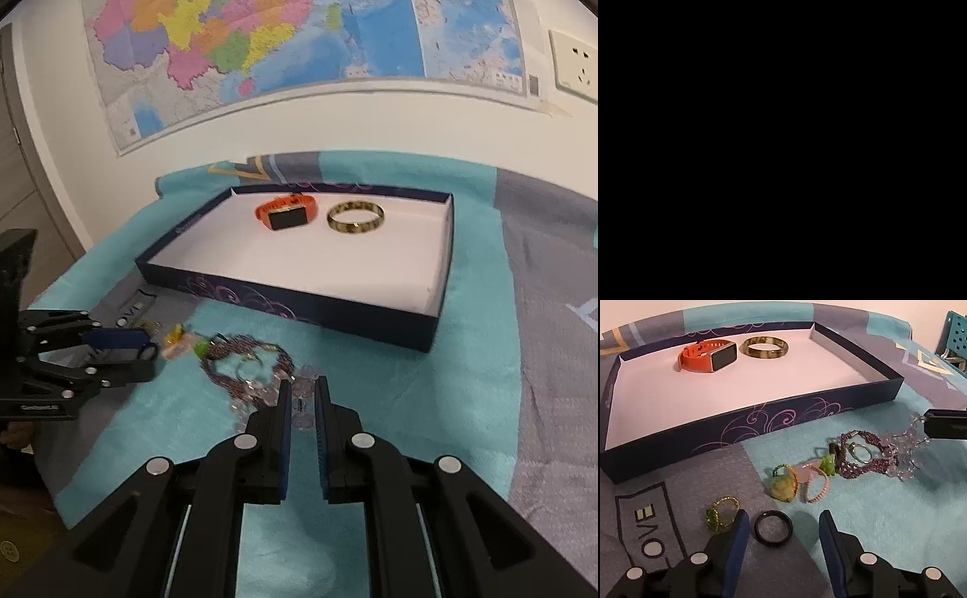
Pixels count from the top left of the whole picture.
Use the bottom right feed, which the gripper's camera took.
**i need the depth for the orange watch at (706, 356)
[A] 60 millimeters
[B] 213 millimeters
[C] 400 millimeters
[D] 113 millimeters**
B

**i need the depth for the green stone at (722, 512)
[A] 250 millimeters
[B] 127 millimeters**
B

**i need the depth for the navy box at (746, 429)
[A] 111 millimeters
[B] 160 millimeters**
B

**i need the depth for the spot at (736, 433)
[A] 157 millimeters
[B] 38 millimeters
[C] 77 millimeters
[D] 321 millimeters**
A

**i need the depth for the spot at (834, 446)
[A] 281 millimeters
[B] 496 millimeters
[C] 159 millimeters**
C

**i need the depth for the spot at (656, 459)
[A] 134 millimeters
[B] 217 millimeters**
A

